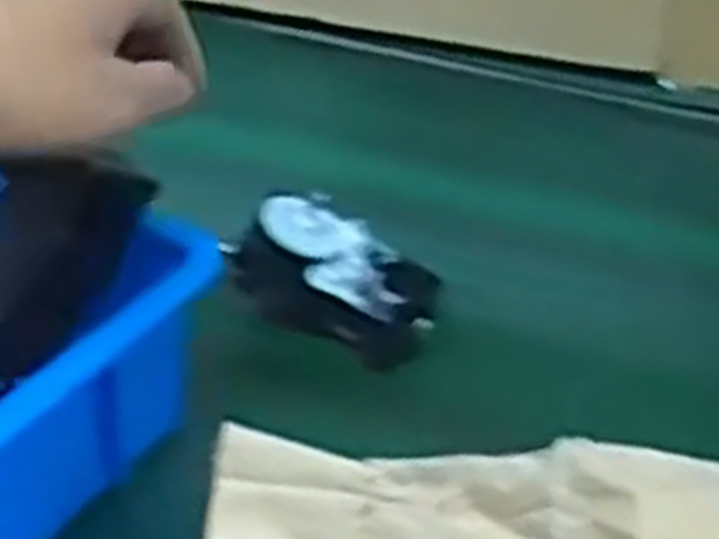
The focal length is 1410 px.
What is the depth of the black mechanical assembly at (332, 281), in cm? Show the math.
Endpoints: (246, 227), (420, 340)
True size ≈ 10.4 cm
Size in pixels = √((420 − 246)² + (340 − 227)²) = 207 px
Depth = focal length × true size ÷ size in pixels = 1410 × 10.4 ÷ 207 = 70.8 cm
